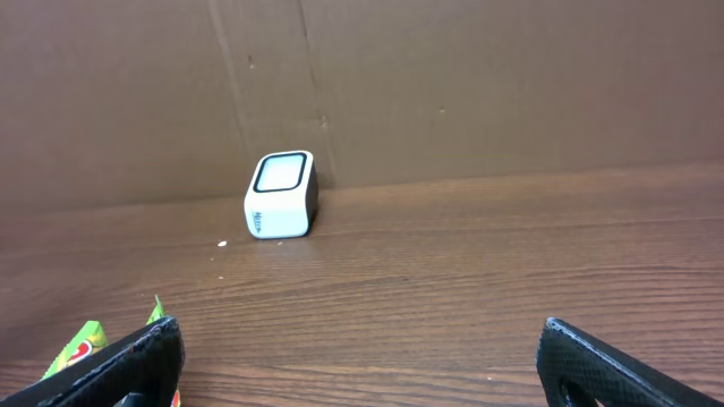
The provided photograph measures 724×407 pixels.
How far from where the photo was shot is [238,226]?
1.888 feet

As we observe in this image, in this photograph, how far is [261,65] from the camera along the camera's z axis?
0.583 meters

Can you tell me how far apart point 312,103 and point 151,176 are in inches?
14.19

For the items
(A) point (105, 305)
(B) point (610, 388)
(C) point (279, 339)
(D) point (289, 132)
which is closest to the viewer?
(B) point (610, 388)

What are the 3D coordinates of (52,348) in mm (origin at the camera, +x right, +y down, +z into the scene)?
(-324, 152, 379)

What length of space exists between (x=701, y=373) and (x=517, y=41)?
1.419 feet

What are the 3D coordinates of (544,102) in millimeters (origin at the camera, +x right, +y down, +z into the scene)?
(271, -150, 545)

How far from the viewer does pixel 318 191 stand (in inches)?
25.68

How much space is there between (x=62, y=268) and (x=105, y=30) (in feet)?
1.268

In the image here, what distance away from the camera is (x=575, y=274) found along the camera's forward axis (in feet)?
1.206

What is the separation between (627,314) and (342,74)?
0.468 m

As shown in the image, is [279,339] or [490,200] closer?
[279,339]

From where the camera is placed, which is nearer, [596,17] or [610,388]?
[610,388]

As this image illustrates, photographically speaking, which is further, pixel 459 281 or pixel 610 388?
pixel 459 281

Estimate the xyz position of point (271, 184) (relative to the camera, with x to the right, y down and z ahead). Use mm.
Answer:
(-129, -27, 522)

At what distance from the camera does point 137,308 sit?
0.419m

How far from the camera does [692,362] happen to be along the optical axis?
0.269 metres

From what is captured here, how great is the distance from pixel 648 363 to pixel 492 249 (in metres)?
0.176

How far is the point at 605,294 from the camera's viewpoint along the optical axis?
1.112 ft

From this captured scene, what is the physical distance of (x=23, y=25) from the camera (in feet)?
2.008

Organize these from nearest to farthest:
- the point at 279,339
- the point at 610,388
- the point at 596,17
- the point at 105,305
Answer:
the point at 610,388
the point at 279,339
the point at 105,305
the point at 596,17

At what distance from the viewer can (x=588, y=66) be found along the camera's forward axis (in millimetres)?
516

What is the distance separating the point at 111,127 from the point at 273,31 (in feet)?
1.211
